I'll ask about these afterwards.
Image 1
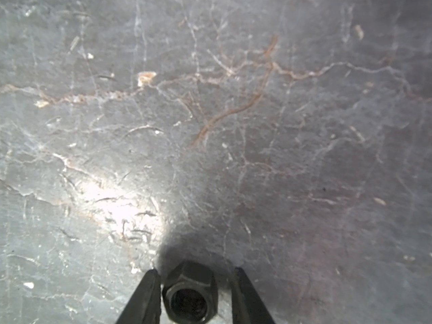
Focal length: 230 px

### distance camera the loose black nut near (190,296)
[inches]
The loose black nut near (190,296) sits about 3.7 inches away.

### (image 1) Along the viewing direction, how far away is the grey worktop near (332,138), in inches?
Maybe 3.4 inches.

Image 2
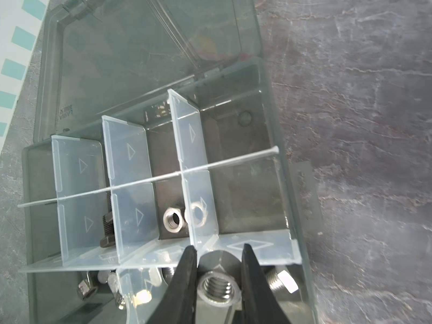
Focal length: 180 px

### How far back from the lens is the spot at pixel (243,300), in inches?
Approximately 2.5 inches.

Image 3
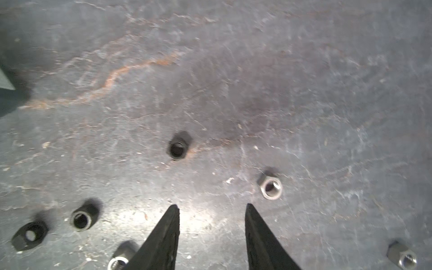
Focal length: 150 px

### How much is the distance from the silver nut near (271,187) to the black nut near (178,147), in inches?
Approximately 4.5 inches.

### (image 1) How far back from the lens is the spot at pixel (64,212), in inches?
It's about 3.8 inches away.

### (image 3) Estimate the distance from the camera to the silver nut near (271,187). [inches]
It's about 6.8 inches away.

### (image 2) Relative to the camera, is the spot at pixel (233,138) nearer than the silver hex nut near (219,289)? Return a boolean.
false

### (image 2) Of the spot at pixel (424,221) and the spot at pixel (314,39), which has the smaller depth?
The spot at pixel (424,221) is nearer.

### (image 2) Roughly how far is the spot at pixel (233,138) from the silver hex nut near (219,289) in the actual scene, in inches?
Best guess: 4.9 inches.

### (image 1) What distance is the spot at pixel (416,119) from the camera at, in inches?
3.3 inches.

